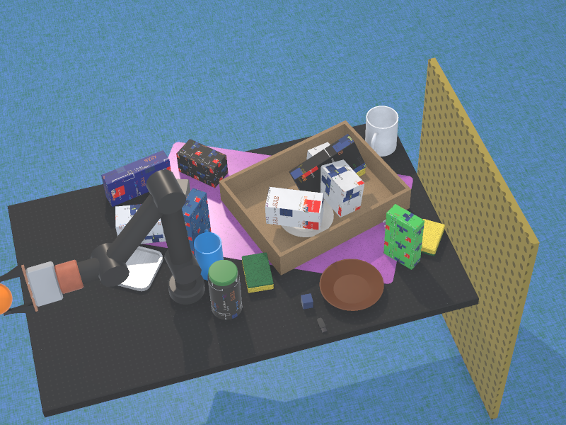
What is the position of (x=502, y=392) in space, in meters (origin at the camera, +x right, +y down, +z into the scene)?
(0.618, 0.504, 3.123)

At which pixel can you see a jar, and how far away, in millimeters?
(224, 290), 2609 millimeters

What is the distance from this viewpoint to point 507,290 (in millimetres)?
2838

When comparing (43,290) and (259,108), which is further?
(259,108)

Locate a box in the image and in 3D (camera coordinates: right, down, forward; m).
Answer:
(327, 156), at (0.113, -0.144, 2.838)

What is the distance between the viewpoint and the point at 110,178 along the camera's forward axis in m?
2.90

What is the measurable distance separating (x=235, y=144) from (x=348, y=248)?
4.006 feet

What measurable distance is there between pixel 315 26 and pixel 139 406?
1.78m

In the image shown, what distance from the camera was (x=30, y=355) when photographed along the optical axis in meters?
3.42

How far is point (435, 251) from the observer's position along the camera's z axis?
2.80 metres

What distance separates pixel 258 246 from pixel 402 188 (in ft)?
1.32

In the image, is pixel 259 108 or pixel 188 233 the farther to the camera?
pixel 259 108

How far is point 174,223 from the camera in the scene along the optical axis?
2.52 m

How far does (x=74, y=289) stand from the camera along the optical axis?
2.50m

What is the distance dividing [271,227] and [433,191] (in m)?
0.61

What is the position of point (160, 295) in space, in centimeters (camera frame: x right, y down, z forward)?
(-30.5, 20.7, 276.3)

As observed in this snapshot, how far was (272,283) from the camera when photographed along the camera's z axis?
9.009ft

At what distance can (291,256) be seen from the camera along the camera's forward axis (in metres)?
2.76

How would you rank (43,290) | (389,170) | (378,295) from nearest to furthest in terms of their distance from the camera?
(43,290)
(378,295)
(389,170)
